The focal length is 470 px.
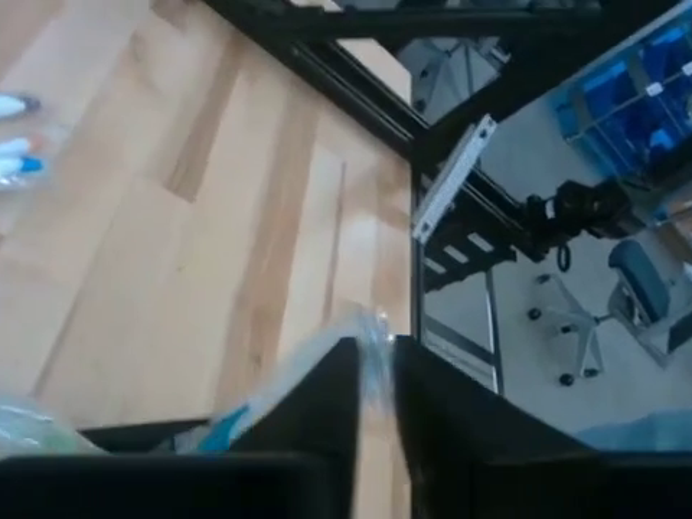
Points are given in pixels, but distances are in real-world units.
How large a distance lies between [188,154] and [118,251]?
0.101 metres

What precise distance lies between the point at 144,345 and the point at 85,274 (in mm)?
52

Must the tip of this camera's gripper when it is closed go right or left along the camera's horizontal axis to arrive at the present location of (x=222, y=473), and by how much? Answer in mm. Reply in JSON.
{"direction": "left", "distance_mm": 17}

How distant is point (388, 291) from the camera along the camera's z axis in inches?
17.58

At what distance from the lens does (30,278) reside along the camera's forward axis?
242mm

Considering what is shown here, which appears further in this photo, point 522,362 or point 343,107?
point 522,362

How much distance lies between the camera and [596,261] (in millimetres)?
3419

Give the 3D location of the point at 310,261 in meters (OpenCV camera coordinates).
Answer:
(-0.030, 0.002, 0.390)

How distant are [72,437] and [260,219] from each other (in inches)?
7.85

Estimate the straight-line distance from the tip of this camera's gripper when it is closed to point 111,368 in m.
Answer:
0.201

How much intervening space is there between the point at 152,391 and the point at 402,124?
1.387 ft

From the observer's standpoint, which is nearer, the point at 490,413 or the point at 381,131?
the point at 490,413

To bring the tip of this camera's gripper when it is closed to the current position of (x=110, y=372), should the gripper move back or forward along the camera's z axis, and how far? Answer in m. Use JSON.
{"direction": "forward", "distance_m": 0.141}

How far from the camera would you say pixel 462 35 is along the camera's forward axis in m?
0.439

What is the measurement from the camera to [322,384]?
0.256ft

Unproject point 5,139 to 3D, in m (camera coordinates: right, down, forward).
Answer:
(-0.194, -0.069, 0.259)

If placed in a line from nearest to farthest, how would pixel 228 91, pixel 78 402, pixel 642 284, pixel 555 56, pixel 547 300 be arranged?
pixel 78 402 → pixel 228 91 → pixel 555 56 → pixel 642 284 → pixel 547 300

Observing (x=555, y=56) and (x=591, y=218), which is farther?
(x=591, y=218)

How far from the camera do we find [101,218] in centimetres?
28.1

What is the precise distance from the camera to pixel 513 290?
2552 mm

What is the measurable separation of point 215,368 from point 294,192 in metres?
0.178

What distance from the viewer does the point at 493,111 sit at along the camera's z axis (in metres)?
0.505

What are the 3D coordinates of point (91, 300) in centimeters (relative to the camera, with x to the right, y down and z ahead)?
(-14.4, 2.3, 25.9)

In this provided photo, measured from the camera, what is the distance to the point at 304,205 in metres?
0.413

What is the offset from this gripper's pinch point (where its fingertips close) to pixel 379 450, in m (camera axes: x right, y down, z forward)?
(0.018, 0.127, 0.249)

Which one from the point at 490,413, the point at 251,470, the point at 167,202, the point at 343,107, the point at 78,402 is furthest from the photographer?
the point at 343,107

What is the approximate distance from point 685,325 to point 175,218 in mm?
2541
